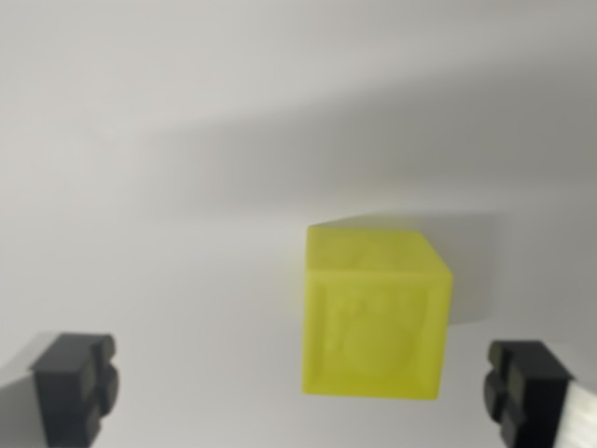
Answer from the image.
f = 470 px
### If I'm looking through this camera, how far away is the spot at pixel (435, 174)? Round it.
Close to 8 in.

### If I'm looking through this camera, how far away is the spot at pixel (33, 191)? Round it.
Close to 9 in.

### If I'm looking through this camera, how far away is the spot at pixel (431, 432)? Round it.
Close to 10 in.

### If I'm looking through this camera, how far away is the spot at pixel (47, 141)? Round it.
Close to 8 in.

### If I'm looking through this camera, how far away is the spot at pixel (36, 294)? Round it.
Close to 9 in.

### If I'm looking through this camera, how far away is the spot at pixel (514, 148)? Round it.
Close to 8 in.

